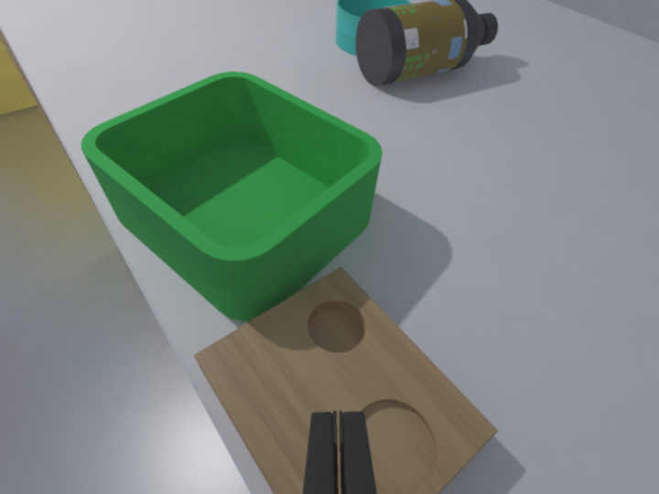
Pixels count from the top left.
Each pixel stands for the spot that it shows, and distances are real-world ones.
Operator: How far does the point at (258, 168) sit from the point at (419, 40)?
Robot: 19.2cm.
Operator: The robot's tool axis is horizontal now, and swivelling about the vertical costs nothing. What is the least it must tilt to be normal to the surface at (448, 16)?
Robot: 58°.
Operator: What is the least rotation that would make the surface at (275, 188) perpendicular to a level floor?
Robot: 90°.
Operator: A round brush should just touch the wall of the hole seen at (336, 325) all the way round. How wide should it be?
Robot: 3.0cm.
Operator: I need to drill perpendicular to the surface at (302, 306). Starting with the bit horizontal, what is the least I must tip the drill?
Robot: 90°.
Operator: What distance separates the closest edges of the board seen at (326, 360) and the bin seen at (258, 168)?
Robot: 0.6cm.
